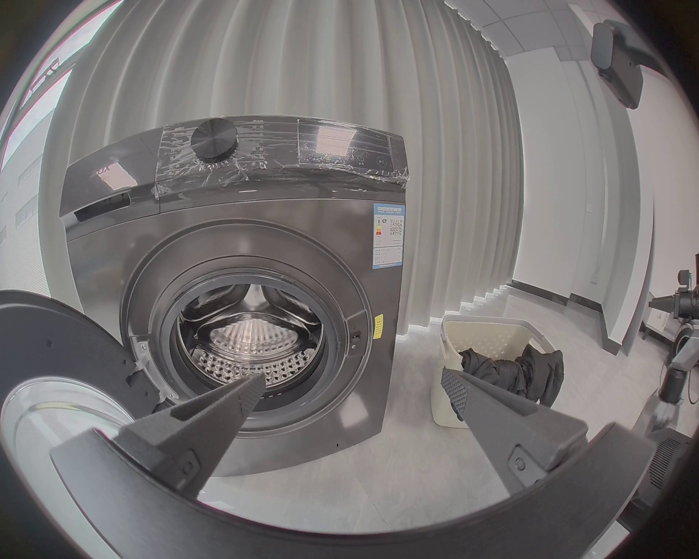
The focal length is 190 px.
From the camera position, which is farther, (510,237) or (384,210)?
(510,237)

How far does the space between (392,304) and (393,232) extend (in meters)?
0.14

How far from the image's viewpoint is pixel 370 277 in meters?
0.33

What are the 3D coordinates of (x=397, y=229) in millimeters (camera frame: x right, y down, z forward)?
(84, -88, 319)

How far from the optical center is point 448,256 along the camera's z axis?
1110 millimetres

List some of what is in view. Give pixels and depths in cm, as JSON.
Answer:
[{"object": "perforated steel drum", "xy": [248, 343], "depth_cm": 53.5}]

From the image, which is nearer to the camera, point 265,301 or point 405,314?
point 265,301

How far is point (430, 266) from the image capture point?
1034 mm

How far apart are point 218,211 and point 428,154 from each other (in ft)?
3.37

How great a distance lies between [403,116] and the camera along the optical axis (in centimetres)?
71.1

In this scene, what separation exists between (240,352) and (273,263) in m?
0.40

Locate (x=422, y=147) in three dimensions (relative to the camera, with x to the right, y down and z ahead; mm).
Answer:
(381, -682, 813)

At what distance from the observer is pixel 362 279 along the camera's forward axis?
0.32 meters

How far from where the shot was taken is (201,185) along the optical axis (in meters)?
0.18

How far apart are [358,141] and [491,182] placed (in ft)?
4.72

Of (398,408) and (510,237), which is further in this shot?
(510,237)

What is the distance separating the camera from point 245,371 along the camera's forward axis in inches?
17.08

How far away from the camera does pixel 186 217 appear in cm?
18.7
